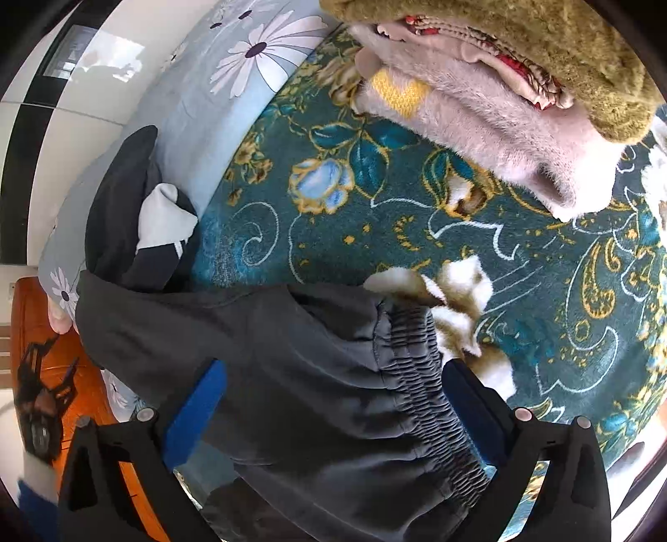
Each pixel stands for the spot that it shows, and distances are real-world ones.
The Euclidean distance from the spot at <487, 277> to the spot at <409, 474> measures 16.9 cm.
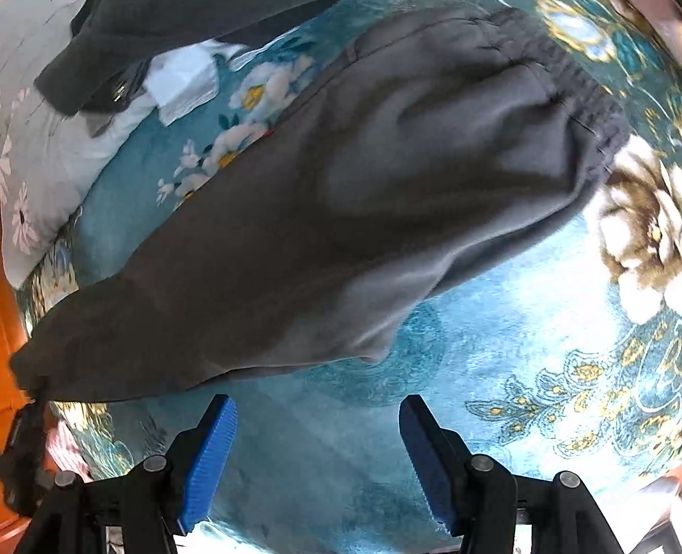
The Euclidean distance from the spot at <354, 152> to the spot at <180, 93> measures 24.2 cm.
